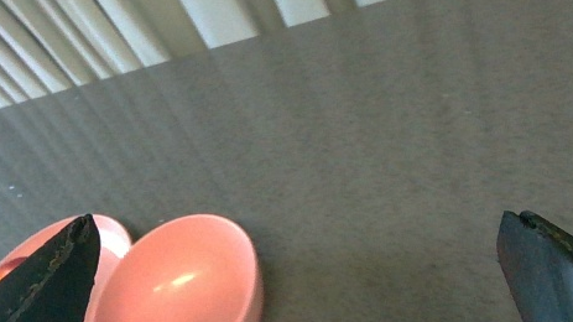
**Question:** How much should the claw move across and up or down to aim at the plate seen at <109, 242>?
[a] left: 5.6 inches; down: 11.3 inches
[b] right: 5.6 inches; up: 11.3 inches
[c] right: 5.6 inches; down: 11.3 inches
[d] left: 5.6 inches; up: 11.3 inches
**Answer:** [a]

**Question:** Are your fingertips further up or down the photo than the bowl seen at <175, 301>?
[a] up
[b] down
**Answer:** [a]

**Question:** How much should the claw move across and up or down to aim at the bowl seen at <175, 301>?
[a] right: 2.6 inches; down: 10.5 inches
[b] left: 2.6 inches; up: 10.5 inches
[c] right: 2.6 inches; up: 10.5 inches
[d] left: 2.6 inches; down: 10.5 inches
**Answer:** [d]

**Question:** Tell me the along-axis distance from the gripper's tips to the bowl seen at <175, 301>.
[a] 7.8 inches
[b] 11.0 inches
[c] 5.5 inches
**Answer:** [a]

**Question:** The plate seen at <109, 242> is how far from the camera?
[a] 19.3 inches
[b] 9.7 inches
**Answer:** [a]

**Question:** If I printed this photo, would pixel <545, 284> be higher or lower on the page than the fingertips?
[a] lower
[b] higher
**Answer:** [a]

